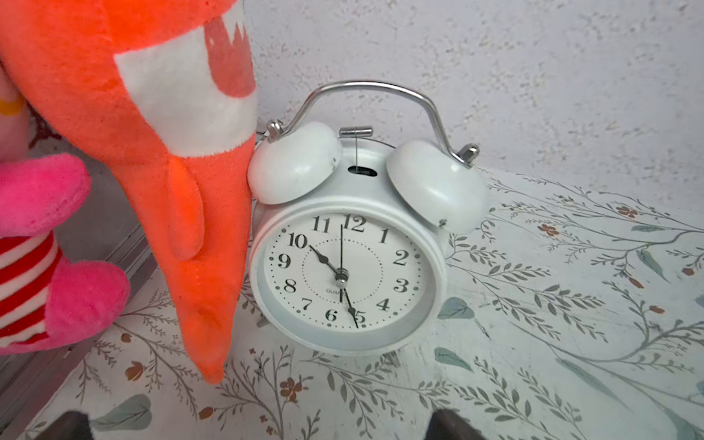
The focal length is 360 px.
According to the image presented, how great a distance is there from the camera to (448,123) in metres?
0.464

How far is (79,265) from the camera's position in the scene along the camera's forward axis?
148 millimetres

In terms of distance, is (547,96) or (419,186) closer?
(419,186)

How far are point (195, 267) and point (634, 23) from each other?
1.400ft

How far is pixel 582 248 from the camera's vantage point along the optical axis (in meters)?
0.345

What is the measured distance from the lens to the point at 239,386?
0.659 feet

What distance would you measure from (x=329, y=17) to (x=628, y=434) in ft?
1.379

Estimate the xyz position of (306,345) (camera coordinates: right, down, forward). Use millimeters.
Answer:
(-31, 76, 229)

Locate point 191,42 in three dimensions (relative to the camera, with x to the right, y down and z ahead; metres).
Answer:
(-0.054, -0.056, 0.112)

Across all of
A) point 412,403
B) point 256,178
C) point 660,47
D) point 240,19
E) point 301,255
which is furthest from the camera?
point 660,47

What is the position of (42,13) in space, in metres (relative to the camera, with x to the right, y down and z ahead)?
(-0.088, -0.056, 0.086)

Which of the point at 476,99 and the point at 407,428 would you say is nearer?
the point at 407,428

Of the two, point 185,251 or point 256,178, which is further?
point 256,178

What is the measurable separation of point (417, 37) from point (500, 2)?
77 mm

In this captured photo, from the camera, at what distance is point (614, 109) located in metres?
0.426

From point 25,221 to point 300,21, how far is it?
1.336 feet

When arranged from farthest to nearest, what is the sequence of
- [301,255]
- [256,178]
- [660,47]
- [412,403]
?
1. [660,47]
2. [412,403]
3. [301,255]
4. [256,178]

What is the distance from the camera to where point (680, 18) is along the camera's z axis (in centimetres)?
37.9

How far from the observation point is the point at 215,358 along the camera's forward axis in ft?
0.580

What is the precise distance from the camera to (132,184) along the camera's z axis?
13.2 cm

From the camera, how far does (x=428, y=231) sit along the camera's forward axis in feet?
0.583

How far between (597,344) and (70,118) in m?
0.318

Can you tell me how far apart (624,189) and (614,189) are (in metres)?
0.011
